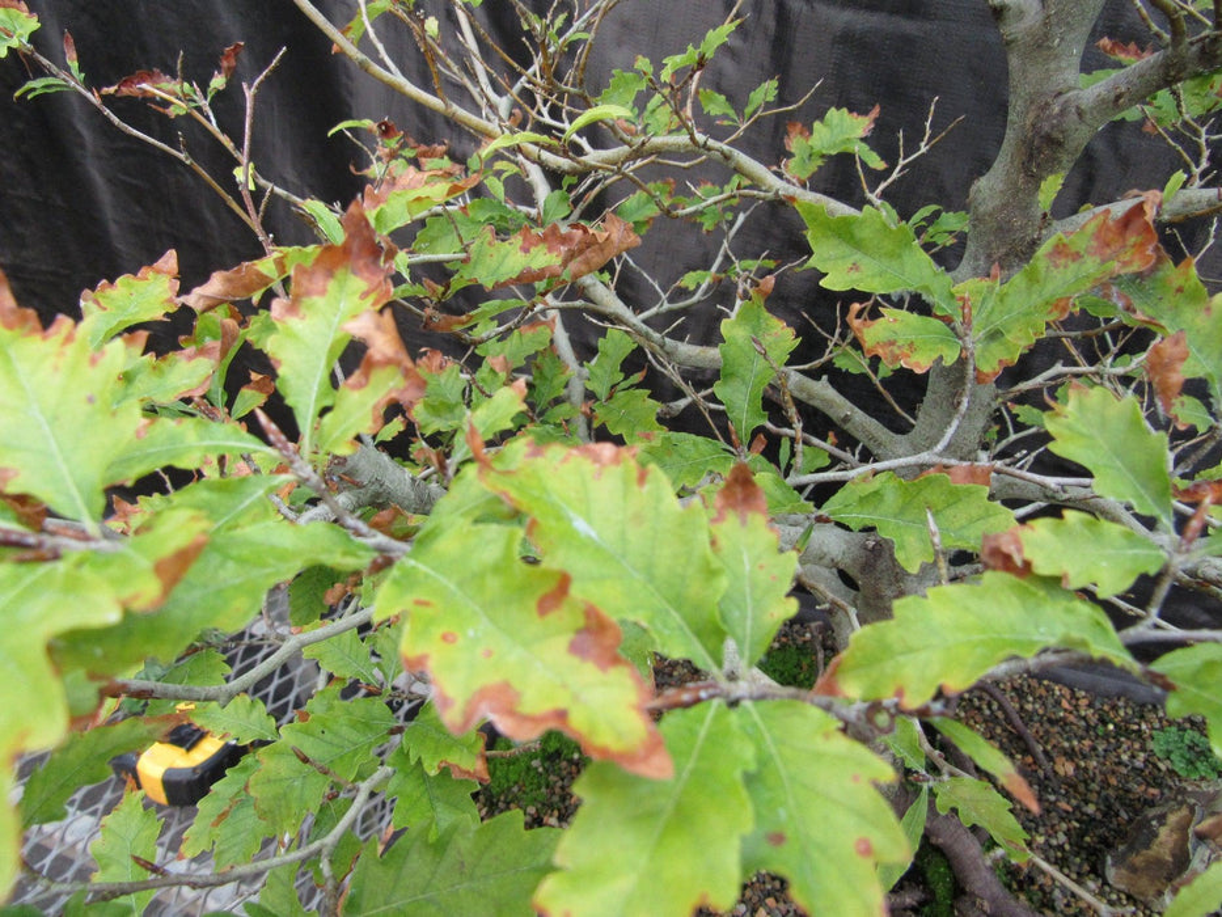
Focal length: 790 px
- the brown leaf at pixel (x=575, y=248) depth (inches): 11.1
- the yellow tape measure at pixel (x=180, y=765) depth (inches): 17.5
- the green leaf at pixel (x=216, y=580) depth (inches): 6.1
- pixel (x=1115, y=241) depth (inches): 8.8
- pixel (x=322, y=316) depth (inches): 7.2
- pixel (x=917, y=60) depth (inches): 19.0
